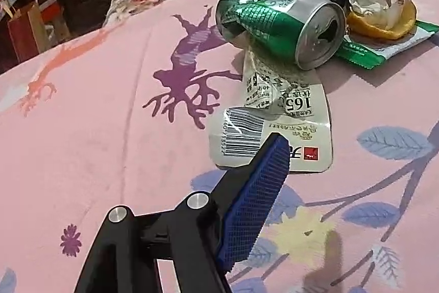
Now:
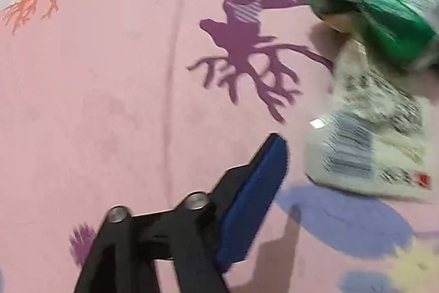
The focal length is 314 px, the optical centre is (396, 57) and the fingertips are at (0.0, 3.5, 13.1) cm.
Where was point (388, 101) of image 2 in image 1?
[274, 91]
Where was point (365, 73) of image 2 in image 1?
[255, 74]
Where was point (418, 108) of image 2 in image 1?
[309, 93]
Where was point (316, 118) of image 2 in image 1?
[220, 117]
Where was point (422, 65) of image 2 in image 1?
[313, 56]
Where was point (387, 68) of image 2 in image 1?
[284, 67]
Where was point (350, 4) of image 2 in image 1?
[236, 23]
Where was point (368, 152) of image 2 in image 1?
[257, 135]
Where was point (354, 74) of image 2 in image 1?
[250, 78]
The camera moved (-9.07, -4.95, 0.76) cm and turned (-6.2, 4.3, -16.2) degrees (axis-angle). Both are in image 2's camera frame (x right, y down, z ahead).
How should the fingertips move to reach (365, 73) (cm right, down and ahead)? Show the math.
Same point in image 1: (255, 74)
Lens distortion: too large to triangulate
Depth by eye ≈ 18.4 cm
Right of the camera = (x - centre x) · depth / focal length = (365 - 396) · 18.4 / 314 = -1.8 cm
Down from the camera = (y - centre y) · depth / focal length = (73 - 57) · 18.4 / 314 = 0.9 cm
Offset = (right, down, depth) - fingertips = (-1.8, 0.9, 18.4) - (0.0, 3.5, 13.1) = (-1.8, -2.6, 5.3) cm
Would the fingertips close on that exact spot? no
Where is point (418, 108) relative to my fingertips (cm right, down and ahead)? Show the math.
Same point in image 1: (309, 93)
Lens distortion: small
Without the rotation = (309, 93) rotated by (6.2, -4.3, 16.2) degrees = (282, 30)
Disparity in x = 282 - 418 = -136 px
Pixels from centre = 282 - 396 = -114 px
Depth = (focal length · move right - pixels from centre · move ahead) / disparity = (314 · (-9.07) - (-114) · 0.76) / (-136) = (-2847.98 - (-86.64)) / (-136) = -2761.34 / (-136) = 20.3 cm
Right of the camera = (x - centre x) · depth / focal length = (418 - 396) · 20.3 / 314 = 1.4 cm
Down from the camera = (y - centre y) · depth / focal length = (108 - 57) · 20.3 / 314 = 3.3 cm
Offset = (right, down, depth) - fingertips = (1.4, 3.3, 20.3) - (0.0, 3.5, 13.1) = (1.4, -0.2, 7.2) cm
Would the fingertips close on that exact spot? no
